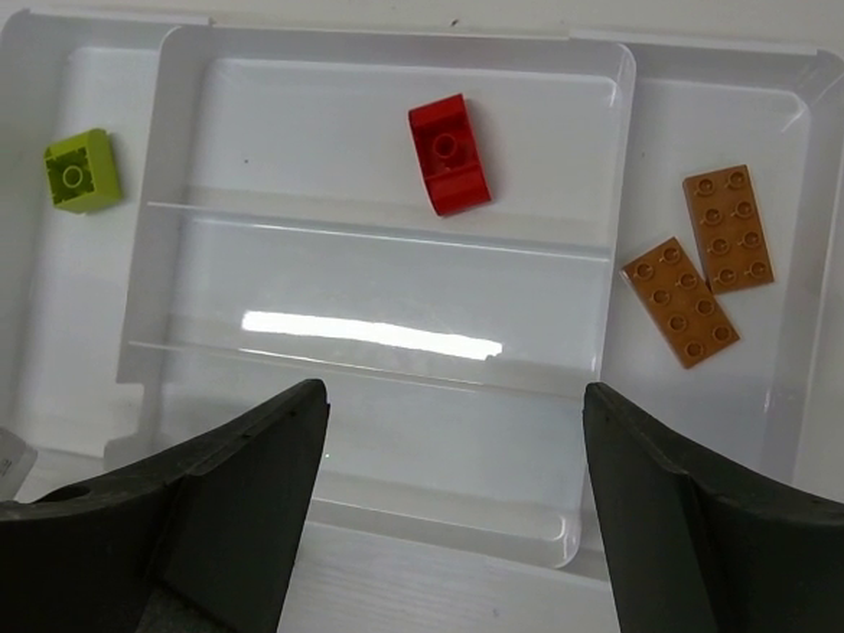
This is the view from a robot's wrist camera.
**Which side of the image has the orange studded plastic brick at (684, 310) in it, right or left?**
right

**If a text caption were centered exactly between the yellow-green lego at (81, 170) and the red lego at (440, 127), on which side of the caption would the yellow-green lego at (81, 170) be: left or right?**
left

**In a left-right flipped copy of this image, is the orange studded plastic brick at (684, 310) to the left or right of the gripper?**
left

**Hooking the yellow-green lego at (81, 170) and towing it rightward across the picture would take it which way, away from the centre or toward the centre?**
toward the centre

